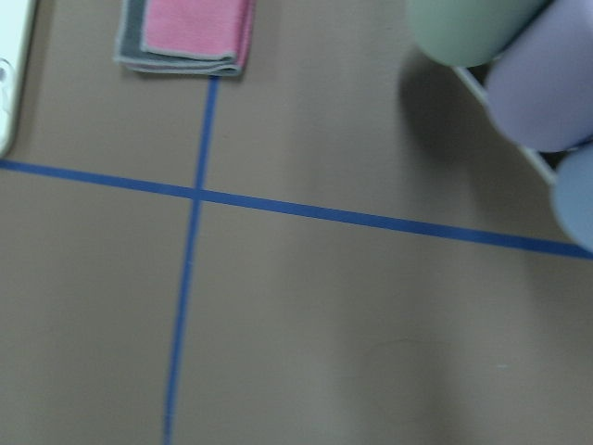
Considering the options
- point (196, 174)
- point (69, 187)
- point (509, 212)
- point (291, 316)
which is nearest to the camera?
point (509, 212)

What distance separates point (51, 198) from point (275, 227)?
0.245 m

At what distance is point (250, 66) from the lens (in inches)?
15.55

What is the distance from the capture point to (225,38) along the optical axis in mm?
389

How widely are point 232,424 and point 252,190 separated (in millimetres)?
212

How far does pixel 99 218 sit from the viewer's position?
42.8cm

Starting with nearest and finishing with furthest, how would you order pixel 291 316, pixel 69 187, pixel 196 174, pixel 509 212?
pixel 509 212, pixel 291 316, pixel 196 174, pixel 69 187

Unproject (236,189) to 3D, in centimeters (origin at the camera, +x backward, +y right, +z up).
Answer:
(-39.4, -5.5, 2.9)

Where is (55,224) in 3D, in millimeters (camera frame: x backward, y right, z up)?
(-441, -249, -4)

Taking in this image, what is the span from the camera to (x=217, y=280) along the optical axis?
394 millimetres

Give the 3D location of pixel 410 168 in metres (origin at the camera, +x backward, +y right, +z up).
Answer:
(-0.356, 0.094, 0.044)

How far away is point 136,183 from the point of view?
41.8 centimetres

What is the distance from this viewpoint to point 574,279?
32.3cm

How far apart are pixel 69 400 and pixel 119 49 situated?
355mm

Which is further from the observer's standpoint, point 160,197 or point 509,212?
point 160,197

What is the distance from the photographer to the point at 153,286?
0.410 metres

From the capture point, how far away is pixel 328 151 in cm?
37.4

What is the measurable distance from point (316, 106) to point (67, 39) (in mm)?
283

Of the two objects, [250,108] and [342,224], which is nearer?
[342,224]

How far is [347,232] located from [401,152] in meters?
0.081

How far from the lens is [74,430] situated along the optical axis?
1.402 feet

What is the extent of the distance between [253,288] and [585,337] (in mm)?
265

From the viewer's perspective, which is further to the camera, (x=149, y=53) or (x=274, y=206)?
(x=149, y=53)
